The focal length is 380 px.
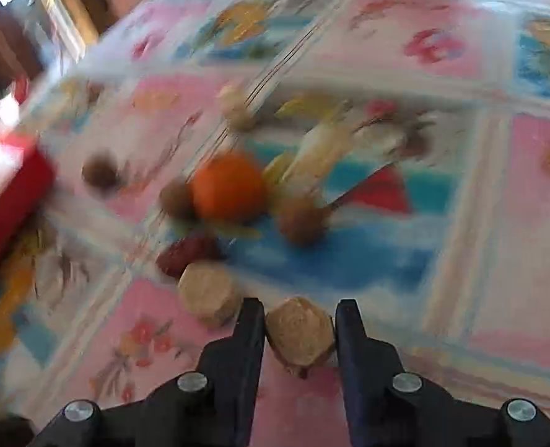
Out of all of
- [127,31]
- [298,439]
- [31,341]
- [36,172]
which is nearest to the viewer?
[298,439]

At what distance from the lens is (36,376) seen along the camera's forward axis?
155 millimetres

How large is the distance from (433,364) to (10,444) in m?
0.13

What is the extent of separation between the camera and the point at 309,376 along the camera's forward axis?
0.12 meters

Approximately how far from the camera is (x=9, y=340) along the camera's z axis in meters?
0.17

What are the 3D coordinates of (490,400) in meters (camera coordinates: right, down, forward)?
(0.069, 0.059, 0.101)

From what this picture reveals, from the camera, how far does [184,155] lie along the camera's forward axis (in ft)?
0.72

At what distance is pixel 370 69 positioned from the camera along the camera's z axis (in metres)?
0.22

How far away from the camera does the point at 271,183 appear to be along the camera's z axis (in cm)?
18.4

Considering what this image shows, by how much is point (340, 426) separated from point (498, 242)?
9.1 cm

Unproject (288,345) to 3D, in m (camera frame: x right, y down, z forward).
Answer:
(0.004, 0.037, 0.112)

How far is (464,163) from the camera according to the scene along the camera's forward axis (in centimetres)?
15.7

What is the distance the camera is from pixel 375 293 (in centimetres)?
13.6

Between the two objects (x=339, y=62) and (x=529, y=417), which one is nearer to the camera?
(x=529, y=417)

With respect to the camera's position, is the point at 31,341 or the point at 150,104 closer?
the point at 31,341

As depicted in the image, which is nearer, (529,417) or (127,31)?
(529,417)

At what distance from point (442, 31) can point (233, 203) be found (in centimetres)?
19.3

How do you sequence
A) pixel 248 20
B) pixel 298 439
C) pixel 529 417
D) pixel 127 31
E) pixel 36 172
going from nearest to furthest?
1. pixel 529 417
2. pixel 298 439
3. pixel 36 172
4. pixel 248 20
5. pixel 127 31

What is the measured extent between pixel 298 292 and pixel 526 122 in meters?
0.14

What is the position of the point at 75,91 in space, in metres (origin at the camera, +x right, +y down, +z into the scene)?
(-0.206, -0.132, 0.337)

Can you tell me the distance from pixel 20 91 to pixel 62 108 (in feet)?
10.69

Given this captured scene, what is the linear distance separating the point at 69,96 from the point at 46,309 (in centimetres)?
24.8

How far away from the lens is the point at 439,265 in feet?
0.44
